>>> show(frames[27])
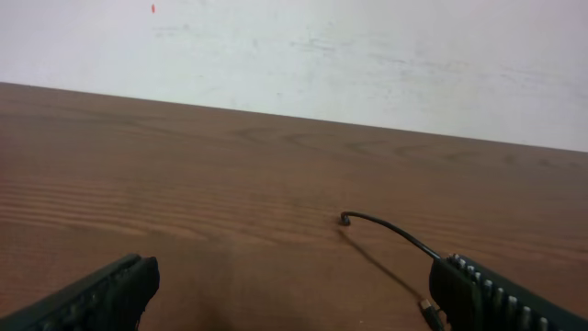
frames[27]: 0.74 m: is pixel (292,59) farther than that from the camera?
no
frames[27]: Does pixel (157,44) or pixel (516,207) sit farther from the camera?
pixel (157,44)
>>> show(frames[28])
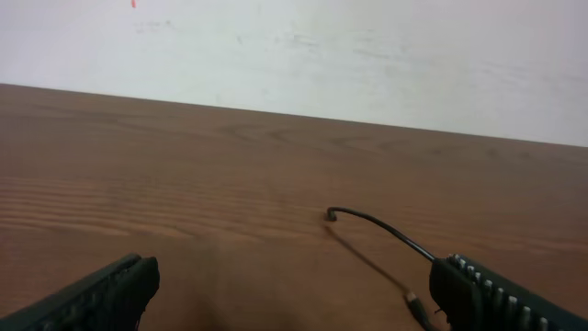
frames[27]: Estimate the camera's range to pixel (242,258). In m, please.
0.300
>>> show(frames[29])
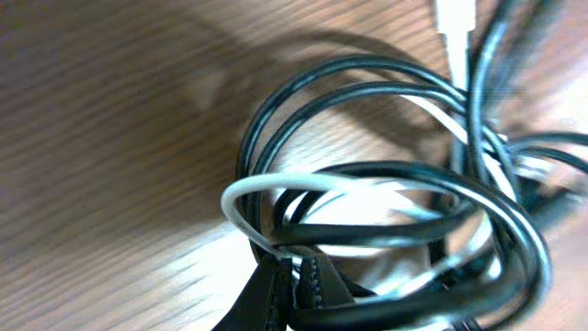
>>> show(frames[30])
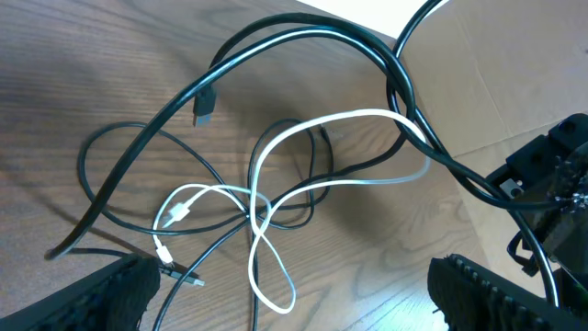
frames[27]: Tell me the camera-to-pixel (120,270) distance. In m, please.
0.080
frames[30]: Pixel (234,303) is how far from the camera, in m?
0.327
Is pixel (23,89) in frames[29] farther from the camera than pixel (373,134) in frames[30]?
no
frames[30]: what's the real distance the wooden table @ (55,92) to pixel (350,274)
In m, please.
0.431
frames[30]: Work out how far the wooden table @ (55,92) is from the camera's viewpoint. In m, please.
0.280
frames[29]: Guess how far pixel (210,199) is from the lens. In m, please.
0.111
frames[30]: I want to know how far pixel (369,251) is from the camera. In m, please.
0.510
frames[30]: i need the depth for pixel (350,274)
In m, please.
0.460
